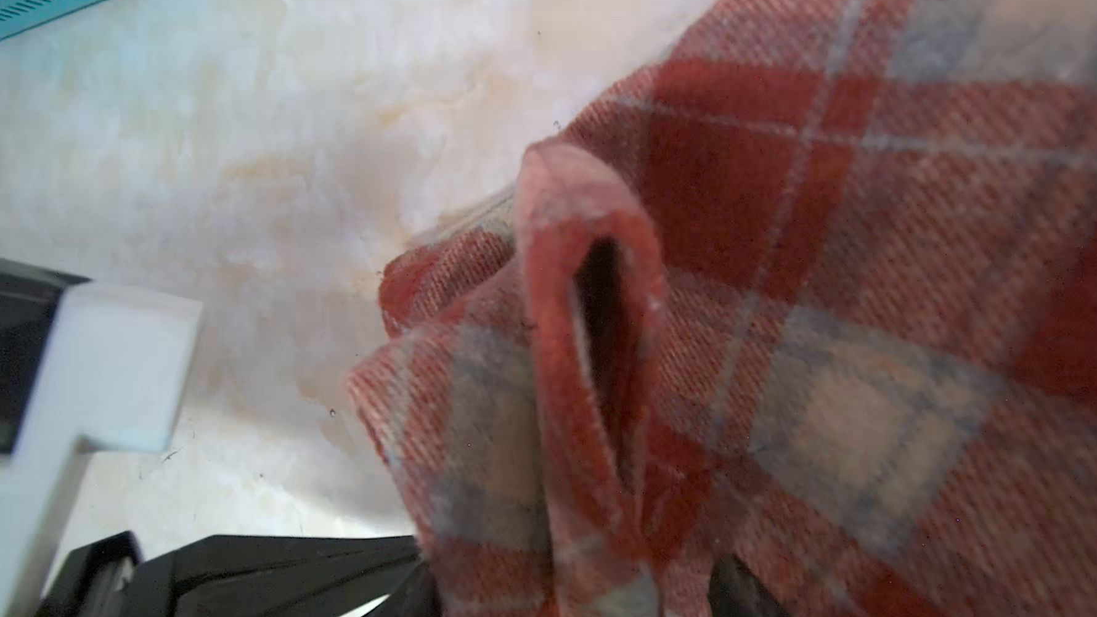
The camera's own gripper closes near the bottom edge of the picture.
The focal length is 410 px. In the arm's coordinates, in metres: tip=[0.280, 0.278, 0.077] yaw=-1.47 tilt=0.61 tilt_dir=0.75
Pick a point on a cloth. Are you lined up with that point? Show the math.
Cloth: pixel (799, 331)
Going straight down, the gripper lands at: (639, 491)
Gap right in the picture ≈ 0.050 m
Gap up in the picture ≈ 0.054 m
Picture right, in the arm's axes = (cos(yaw), sin(yaw)) = (cos(-1.47), sin(-1.47)) = (0.101, -0.995)
Picture up, in the arm's axes = (-sin(yaw), cos(yaw)) = (0.995, 0.101)
Move = gap right × picture right + gap up × picture up = 0.050 × (0.101, -0.995) + 0.054 × (0.995, 0.101) = (0.059, -0.044) m
Target = tip + move = (0.280, 0.278) + (0.059, -0.044) = (0.339, 0.234) m
Length of the move = √(0.059² + (-0.044)²) = 0.074 m
Lined up (within 0.02 m)? 0.074 ≥ 0.02, so no
